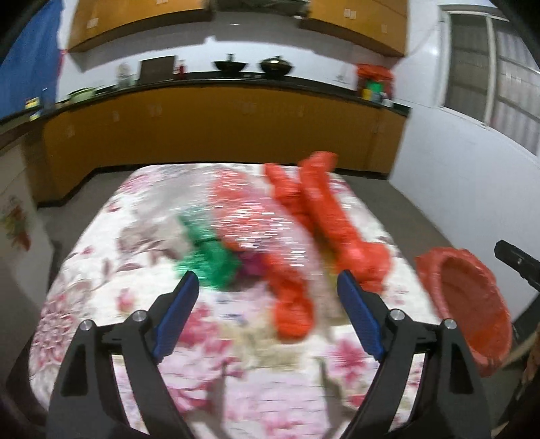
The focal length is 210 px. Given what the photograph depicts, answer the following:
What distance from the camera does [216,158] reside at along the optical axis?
1.65 m

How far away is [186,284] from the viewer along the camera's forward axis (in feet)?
0.32

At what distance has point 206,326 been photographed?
186mm

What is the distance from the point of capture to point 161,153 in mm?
1533

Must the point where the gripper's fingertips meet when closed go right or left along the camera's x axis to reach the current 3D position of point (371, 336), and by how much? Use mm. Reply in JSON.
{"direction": "right", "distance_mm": 42}

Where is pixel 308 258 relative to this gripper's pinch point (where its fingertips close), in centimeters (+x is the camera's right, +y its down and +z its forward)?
(3.8, 0.1, 6.1)

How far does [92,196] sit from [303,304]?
5.830ft

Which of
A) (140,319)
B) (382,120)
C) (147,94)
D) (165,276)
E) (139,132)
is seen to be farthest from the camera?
(382,120)

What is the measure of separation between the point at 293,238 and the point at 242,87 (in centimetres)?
154.6

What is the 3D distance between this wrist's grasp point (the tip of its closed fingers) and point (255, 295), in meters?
0.11

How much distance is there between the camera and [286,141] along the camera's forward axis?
1643 millimetres

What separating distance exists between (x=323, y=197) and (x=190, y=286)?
0.566 feet

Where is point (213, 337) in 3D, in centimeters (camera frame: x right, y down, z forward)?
(-5.4, 11.6, 17.7)

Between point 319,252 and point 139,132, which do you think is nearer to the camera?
point 319,252

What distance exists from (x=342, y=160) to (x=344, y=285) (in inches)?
75.38

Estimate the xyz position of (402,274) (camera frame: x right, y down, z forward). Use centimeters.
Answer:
(20.6, 8.3, 26.3)

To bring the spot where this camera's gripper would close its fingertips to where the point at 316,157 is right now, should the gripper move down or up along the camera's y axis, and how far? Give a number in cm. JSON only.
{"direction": "up", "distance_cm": 10.7}

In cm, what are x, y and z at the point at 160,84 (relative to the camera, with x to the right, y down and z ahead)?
(-84.7, -106.3, 119.6)

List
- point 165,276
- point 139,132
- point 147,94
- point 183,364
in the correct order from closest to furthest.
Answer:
1. point 183,364
2. point 165,276
3. point 147,94
4. point 139,132

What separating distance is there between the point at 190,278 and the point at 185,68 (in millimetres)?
2259

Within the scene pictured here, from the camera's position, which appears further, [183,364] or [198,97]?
[198,97]

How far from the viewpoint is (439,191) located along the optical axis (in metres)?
1.30

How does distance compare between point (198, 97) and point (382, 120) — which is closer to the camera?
point (198, 97)

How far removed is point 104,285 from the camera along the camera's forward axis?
19.4cm

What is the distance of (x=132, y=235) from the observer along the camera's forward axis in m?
0.28

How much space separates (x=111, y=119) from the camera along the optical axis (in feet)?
4.09

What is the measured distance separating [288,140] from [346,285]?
66.77 inches
